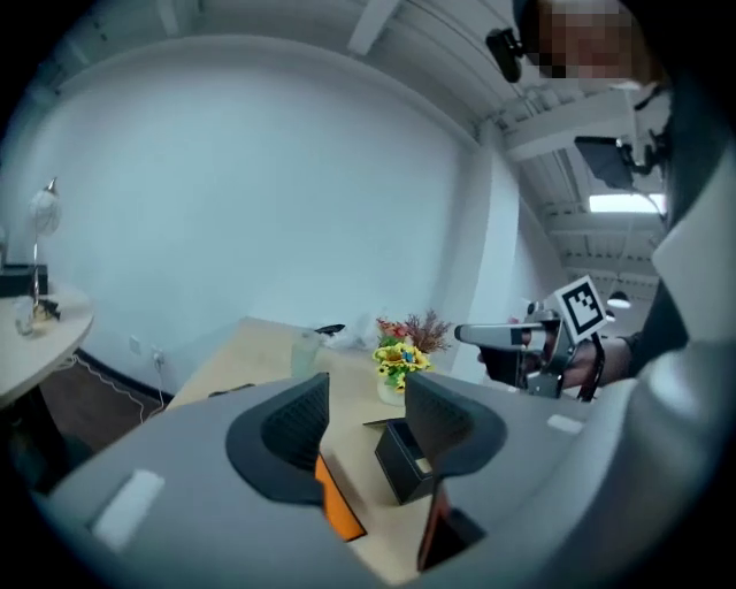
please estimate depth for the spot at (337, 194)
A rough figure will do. The distance from the camera to the spot at (337, 194) is 35 in.
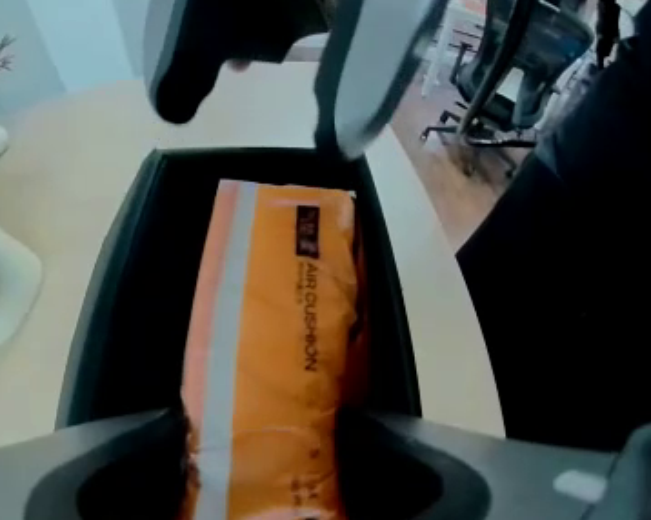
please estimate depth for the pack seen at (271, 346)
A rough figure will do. The distance from the camera to the pack seen at (271, 346) is 4 in.
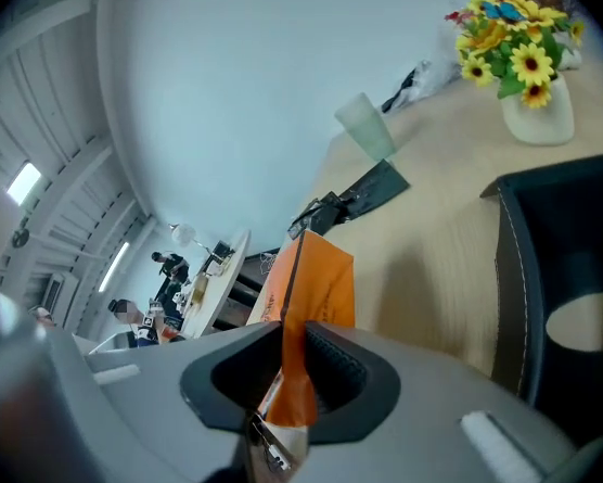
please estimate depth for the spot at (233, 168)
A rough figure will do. The distance from the camera to the spot at (233, 168) is 47 in.
